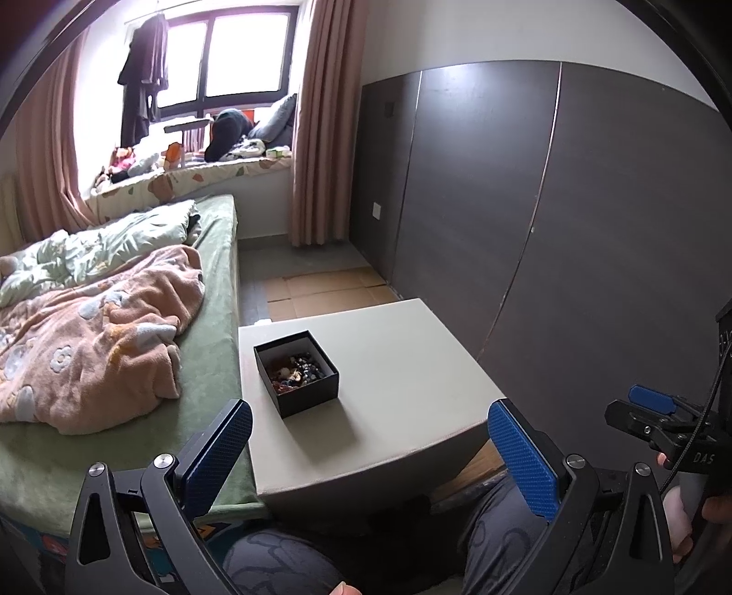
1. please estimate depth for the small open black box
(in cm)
43.1
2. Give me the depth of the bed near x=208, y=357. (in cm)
46.9
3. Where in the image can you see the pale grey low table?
x=403, y=380
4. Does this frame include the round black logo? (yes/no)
No.
